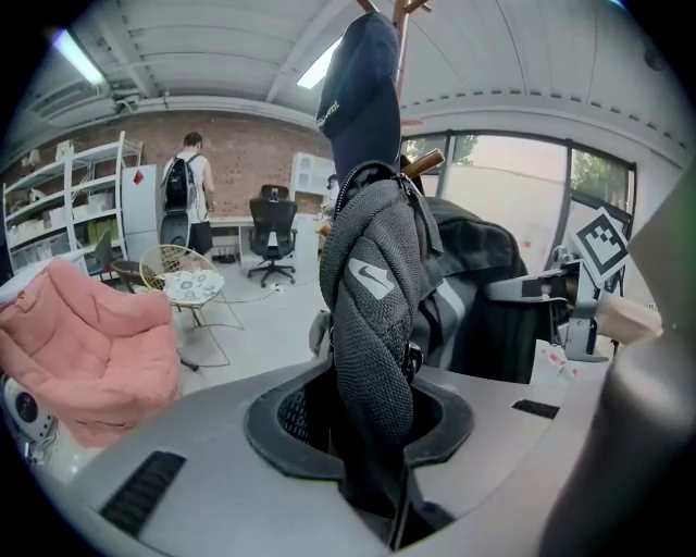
Which one's nearer, the point at (268, 302) or the point at (303, 246)?

point at (268, 302)

Let me know the depth of the point at (250, 321). Answer in feet. Just the number.

4.3

How far back from the lens is the point at (238, 366) (feet)? Just the number.

2.9

How far away does the point at (233, 166) sit from the point where this was shot (feet)? Just the number.

6.7

Range to the point at (315, 305) (feet)? Just the number.

5.7

